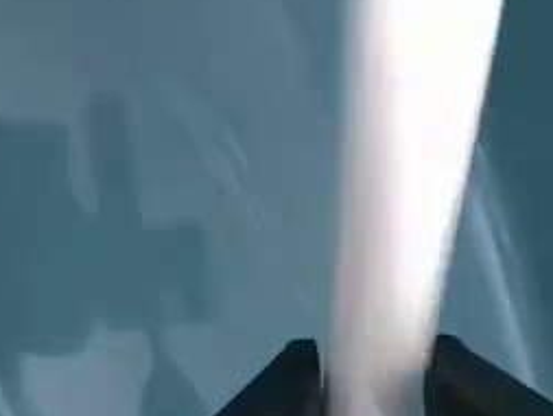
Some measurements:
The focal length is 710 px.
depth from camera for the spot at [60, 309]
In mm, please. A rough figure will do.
The spot at [60, 309] is at a depth of 171 millimeters.
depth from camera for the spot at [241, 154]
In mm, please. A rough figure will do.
The spot at [241, 154] is at a depth of 185 millimeters.
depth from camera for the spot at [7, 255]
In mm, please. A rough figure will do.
The spot at [7, 255] is at a depth of 167 millimeters.
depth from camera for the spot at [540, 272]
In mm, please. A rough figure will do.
The spot at [540, 272] is at a depth of 202 millimeters.
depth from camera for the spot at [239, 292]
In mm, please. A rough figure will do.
The spot at [239, 292] is at a depth of 185 millimeters.
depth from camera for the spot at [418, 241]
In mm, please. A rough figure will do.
The spot at [418, 241] is at a depth of 90 millimeters.
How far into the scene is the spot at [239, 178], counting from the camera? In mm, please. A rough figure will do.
The spot at [239, 178] has a depth from the camera of 185 millimeters.
